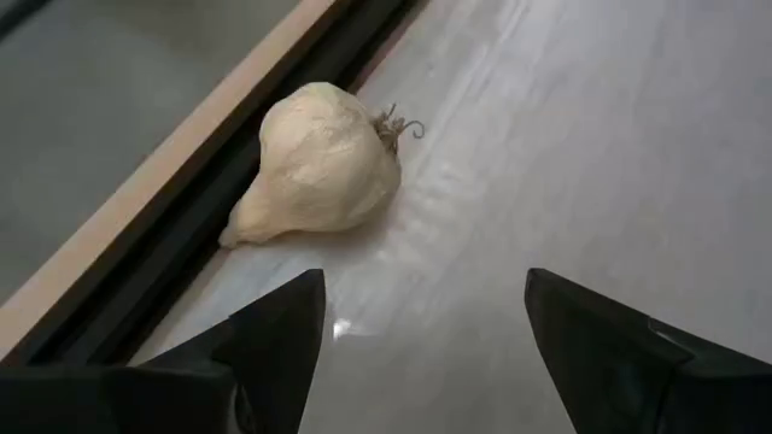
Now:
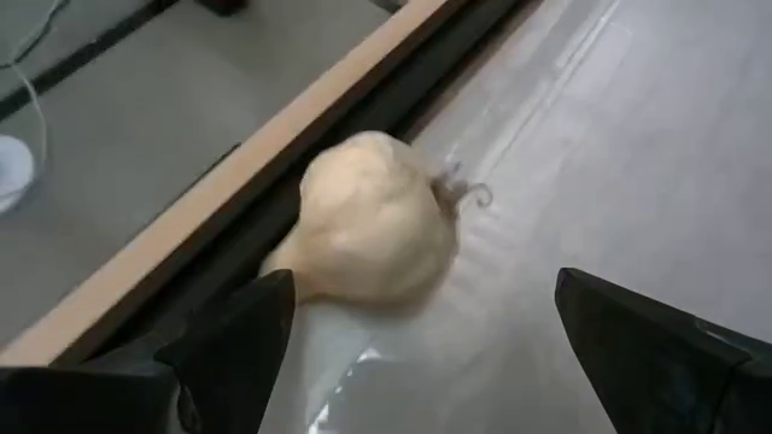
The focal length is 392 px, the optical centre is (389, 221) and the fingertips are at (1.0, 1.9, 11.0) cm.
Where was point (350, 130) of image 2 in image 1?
[296, 87]
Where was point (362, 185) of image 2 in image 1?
[313, 128]
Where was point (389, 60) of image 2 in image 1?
[324, 20]
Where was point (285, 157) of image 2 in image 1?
[238, 115]
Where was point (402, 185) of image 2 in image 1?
[348, 126]
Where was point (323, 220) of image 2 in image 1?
[282, 163]
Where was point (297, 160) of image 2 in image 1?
[247, 120]
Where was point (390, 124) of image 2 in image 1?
[332, 79]
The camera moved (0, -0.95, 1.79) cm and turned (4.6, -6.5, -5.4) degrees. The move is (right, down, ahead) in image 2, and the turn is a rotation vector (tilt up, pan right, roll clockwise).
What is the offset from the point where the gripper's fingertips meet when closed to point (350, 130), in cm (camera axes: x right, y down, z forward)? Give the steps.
Same point in image 1: (296, 87)
Lens distortion: small, but there's too little parallax to triangulate reliably
Estimated depth ≈ 13.7 cm
Right of the camera = (x - centre x) × depth / focal length = (350 - 389) × 13.7 / 392 = -1.4 cm
Down from the camera = (y - centre y) × depth / focal length = (130 - 221) × 13.7 / 392 = -3.2 cm
From the fingertips = (right, down, depth) - fingertips = (-1.4, -3.2, 13.7) - (1.0, 1.9, 11.0) = (-2.4, -5.1, 2.7) cm
Between the fingers? no
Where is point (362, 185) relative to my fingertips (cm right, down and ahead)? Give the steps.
Same point in image 1: (313, 128)
Lens distortion: small
Corrected for the turn = (313, 128) rotated by (-4.6, 6.5, 5.4) degrees = (366, 157)
Shift in y = 157 - 185 = -28 px
Pixels from centre = 157 - 221 = -64 px
Depth = (focal length × move down - pixels from centre × move ahead) / shift = (392 × (-0.95) - (-64) × 1.79) / (-28) = (-372.4 - (-114.56)) / (-28) = -257.84 / (-28) = 9.2 cm
Right of the camera = (x - centre x) × depth / focal length = (362 - 389) × 9.2 / 392 = -0.6 cm
Down from the camera = (y - centre y) × depth / focal length = (185 - 221) × 9.2 / 392 = -0.8 cm
From the fingertips = (right, down, depth) - fingertips = (-0.6, -0.8, 9.2) - (1.0, 1.9, 11.0) = (-1.6, -2.7, -1.8) cm
Between the fingers? no
